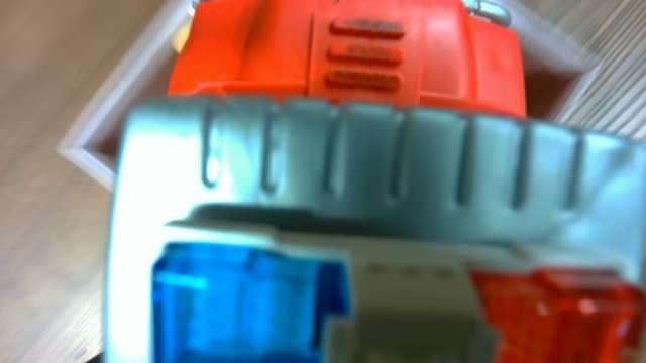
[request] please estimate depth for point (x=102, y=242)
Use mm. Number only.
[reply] 246
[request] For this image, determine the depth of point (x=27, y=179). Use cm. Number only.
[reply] 24.8
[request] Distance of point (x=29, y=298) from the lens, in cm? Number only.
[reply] 24.5
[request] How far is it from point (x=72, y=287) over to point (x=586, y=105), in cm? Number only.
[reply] 41.6
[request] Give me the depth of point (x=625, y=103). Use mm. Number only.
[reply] 249
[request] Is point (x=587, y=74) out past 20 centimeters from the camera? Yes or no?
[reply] Yes.
